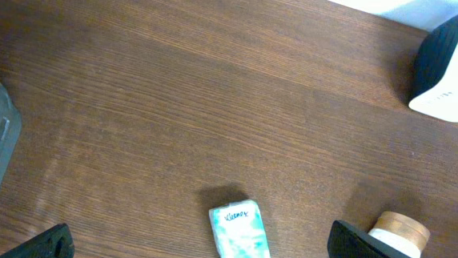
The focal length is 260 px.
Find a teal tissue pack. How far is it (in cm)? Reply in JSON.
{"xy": [236, 219], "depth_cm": 28.0}
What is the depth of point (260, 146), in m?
0.330
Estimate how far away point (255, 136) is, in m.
0.332
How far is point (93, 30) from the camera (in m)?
0.334
